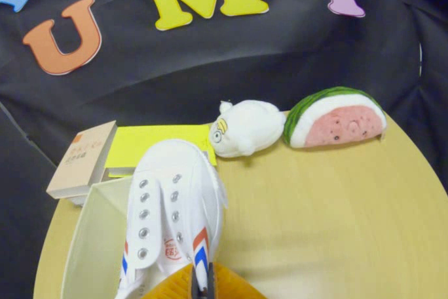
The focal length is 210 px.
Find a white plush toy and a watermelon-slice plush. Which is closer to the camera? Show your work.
White plush toy: at (245, 128), depth ≈ 45.8 cm
Watermelon-slice plush: at (335, 119), depth ≈ 40.3 cm
Comparison: 40.3 < 45.8
Closer to the camera: watermelon-slice plush
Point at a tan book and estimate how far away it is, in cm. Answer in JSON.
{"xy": [81, 161], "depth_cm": 49.1}
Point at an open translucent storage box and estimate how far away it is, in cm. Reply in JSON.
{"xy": [86, 258], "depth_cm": 28.3}
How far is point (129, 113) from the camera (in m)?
0.698
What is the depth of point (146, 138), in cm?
53.0
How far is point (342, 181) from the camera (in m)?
0.406
